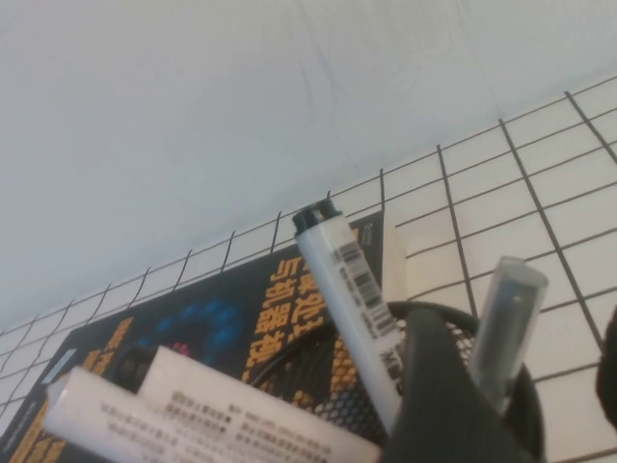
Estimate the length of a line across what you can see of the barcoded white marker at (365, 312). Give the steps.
True size ≈ 1.5 cm
Opposite edges: (335, 326), (385, 303)
Apparent size = √((385 − 335)² + (326 − 303)²) = 55 px
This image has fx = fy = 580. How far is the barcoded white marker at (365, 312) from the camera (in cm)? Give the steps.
Distance from the camera = focal length × true size ÷ apparent size = 580 × 1.5 ÷ 55 = 15.8 cm
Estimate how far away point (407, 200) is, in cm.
43.2
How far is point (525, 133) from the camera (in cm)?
41.7
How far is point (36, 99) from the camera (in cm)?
49.5
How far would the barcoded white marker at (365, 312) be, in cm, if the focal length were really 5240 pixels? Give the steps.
Distance from the camera = focal length × true size ÷ apparent size = 5240 × 1.5 ÷ 55 = 142.9 cm
